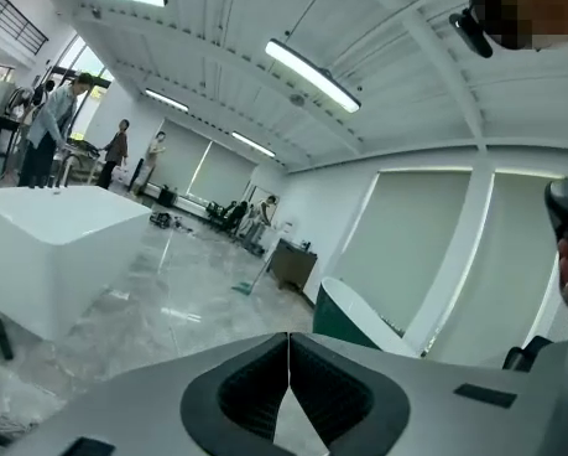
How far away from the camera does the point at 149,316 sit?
112.2 centimetres

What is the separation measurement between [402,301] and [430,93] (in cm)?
229.9

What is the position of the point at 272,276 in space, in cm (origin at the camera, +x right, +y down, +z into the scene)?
(-22.4, 97.1, 362.2)

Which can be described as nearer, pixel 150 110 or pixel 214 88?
pixel 214 88

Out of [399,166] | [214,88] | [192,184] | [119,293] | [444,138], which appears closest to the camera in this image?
[119,293]

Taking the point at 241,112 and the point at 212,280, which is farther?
the point at 241,112

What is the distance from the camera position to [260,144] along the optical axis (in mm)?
4547

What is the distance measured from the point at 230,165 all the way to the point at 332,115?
10.126 feet

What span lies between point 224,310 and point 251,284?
3.281 ft

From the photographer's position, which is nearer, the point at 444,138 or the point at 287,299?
the point at 444,138

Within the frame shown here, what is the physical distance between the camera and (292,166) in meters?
5.109

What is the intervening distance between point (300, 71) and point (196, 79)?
260.5 cm

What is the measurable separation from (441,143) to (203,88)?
425.1 centimetres

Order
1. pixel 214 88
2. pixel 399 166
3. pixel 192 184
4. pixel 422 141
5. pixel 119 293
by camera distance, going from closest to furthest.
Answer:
1. pixel 119 293
2. pixel 422 141
3. pixel 399 166
4. pixel 214 88
5. pixel 192 184

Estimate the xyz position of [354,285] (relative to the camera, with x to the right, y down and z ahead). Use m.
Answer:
(1.010, 0.815, 2.488)

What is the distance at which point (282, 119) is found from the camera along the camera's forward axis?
11.519 ft

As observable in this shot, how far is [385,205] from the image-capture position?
2.575m

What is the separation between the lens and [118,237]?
1.110m

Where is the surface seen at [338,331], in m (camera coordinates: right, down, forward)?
(0.487, 0.919, 1.482)

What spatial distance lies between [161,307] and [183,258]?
4.068 ft

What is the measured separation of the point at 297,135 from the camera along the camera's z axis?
391.9cm

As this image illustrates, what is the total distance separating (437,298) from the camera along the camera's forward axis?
1424 millimetres

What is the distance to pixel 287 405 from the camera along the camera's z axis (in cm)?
90.8
